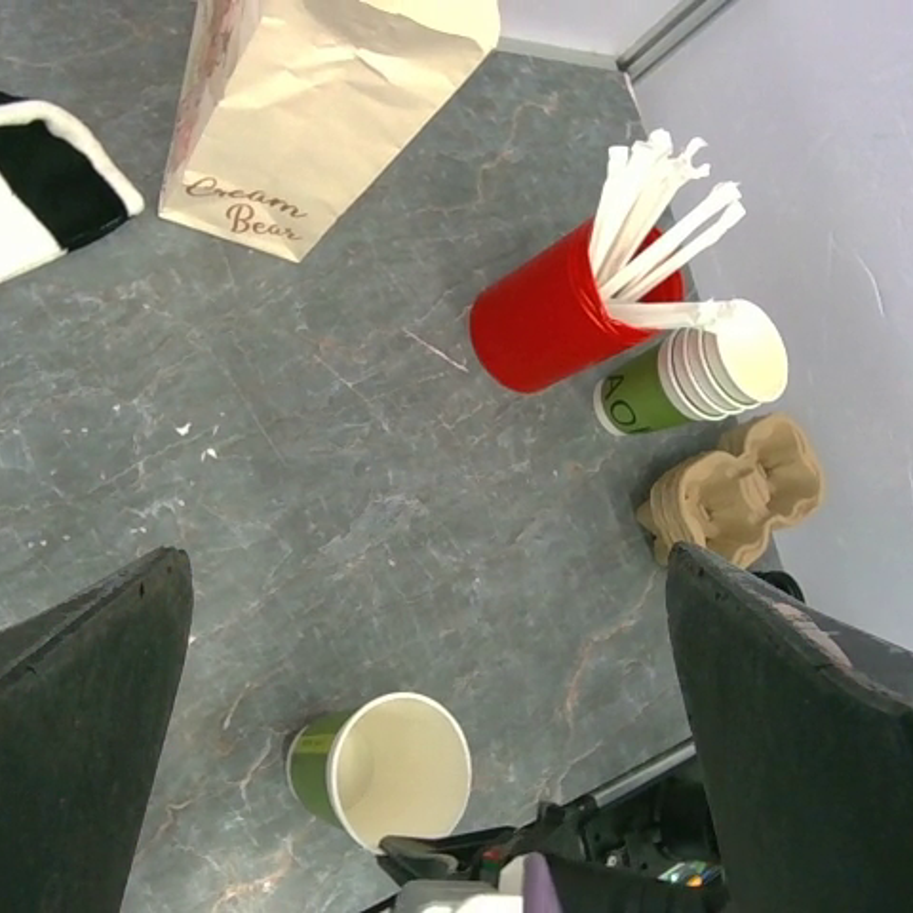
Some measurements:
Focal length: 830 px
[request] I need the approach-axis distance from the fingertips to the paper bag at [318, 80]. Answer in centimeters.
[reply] 38.2cm
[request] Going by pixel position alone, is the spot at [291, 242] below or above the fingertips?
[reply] Above
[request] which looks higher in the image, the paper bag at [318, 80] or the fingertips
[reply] The paper bag at [318, 80]
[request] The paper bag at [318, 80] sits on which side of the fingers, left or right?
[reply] Left
